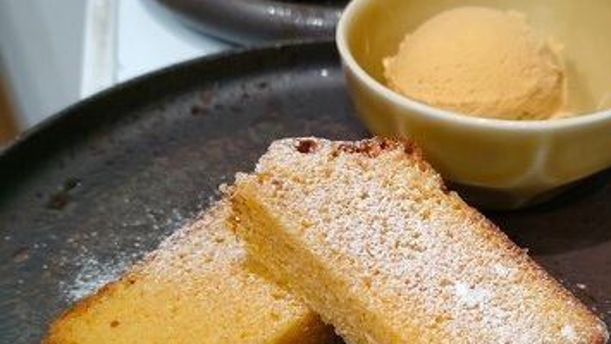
Question: How far apart are the scoop of ice cream seen at (481,66) and the spot at (376,157) in real space, point to point?
Answer: 45 mm

Question: Which is further off, the slice of pound cake seen at (417,284) or the yellow ceramic bowl seen at (556,9)?
Answer: the yellow ceramic bowl

Question: distance camera the spot at (224,334)
Answer: 310 mm

Question: Which sits in front relative to the camera, the spot at (376,157) or the spot at (586,79)?
Answer: the spot at (376,157)

Question: What is the depth value of the spot at (532,322)?
Answer: 311 mm

